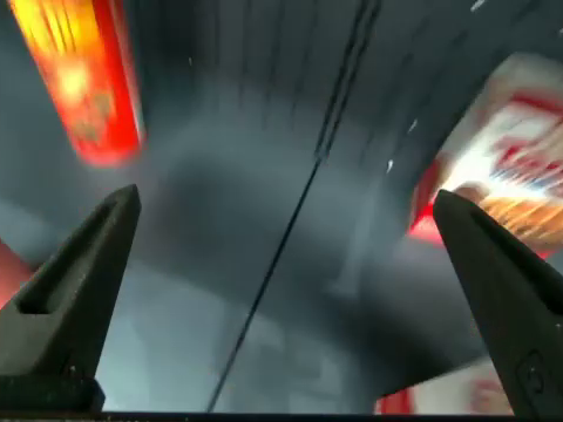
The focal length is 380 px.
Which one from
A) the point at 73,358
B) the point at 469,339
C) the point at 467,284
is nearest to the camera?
the point at 73,358

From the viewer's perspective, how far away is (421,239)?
1.083 feet

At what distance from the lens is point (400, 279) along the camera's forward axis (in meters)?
0.31

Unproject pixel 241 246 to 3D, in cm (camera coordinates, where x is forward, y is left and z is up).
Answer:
(30.7, 3.3, -2.9)

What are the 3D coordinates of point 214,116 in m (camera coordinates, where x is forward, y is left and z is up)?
(0.367, 0.065, 0.091)

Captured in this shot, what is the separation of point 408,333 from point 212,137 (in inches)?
9.42

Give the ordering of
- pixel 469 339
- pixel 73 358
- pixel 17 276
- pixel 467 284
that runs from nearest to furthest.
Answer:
pixel 73 358, pixel 467 284, pixel 17 276, pixel 469 339

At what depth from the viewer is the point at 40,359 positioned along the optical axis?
0.207 ft

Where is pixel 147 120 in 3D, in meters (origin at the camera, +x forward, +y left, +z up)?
(0.367, 0.131, 0.089)

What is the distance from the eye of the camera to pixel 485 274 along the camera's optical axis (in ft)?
0.32

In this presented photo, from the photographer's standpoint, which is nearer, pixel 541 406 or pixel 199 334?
pixel 541 406

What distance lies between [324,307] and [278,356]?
0.05m

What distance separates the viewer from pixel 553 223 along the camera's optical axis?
27.1cm

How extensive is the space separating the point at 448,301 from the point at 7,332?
30.1 cm

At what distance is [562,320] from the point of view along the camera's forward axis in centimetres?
7.8

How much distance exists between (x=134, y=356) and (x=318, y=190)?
20.0 cm

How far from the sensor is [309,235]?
1.052 feet

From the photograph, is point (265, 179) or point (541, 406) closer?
point (541, 406)

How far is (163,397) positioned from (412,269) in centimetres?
20.9

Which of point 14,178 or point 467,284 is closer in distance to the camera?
point 467,284

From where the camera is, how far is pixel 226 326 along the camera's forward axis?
0.881 feet

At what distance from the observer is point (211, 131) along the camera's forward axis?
36.7cm
